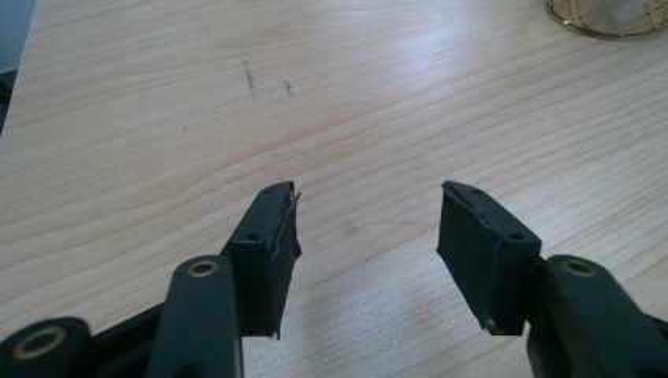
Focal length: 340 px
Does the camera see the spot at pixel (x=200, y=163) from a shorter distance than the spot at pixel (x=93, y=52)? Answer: Yes.
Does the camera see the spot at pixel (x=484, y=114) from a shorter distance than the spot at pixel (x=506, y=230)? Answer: No.
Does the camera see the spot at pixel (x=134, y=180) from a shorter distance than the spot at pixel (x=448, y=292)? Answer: No.
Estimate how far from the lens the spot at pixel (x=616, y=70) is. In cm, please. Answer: 18.6
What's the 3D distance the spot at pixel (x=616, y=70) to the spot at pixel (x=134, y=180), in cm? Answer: 26.5
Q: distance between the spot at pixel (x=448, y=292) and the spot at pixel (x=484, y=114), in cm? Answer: 9.8
